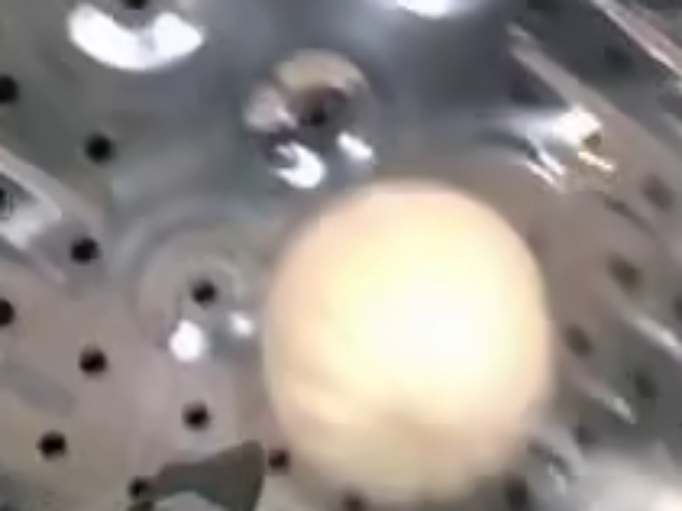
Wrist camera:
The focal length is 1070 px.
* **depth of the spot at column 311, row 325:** 23.3 centimeters
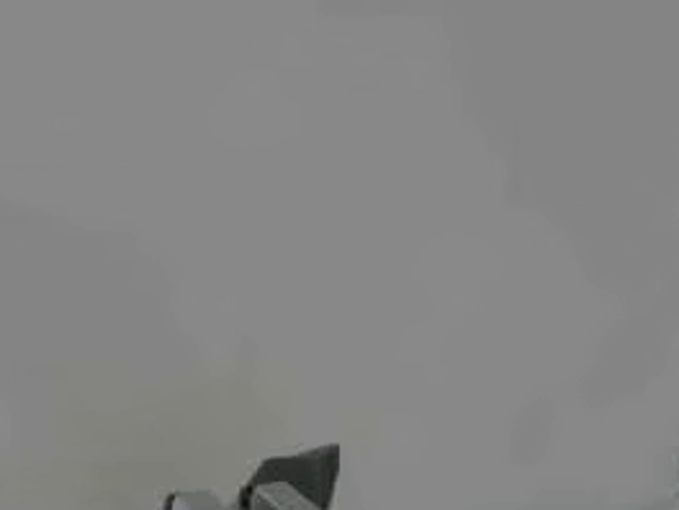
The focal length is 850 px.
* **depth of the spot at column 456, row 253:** 63.1 centimeters
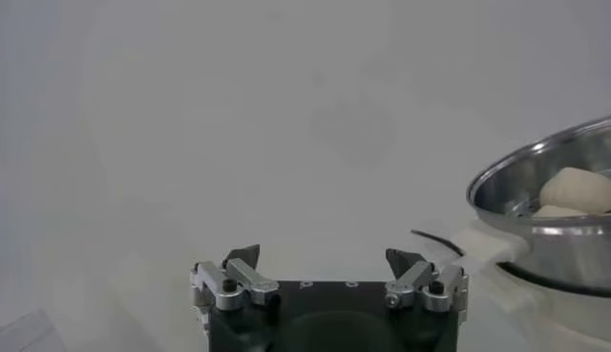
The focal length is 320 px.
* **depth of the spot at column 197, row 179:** 62.3 centimeters
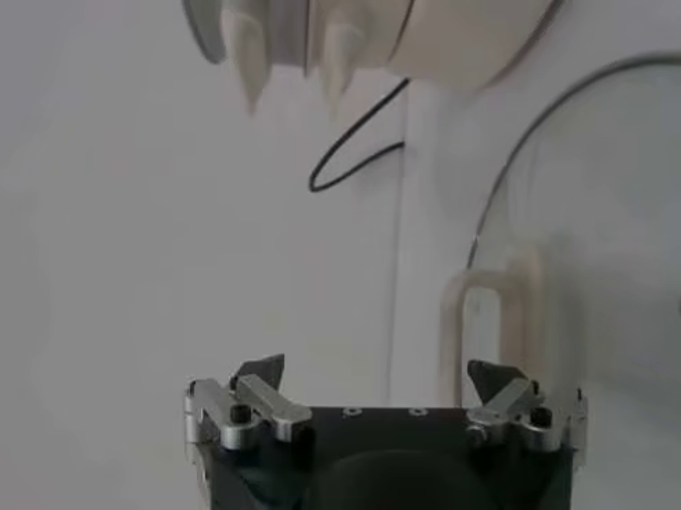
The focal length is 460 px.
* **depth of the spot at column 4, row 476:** 51.0 centimeters
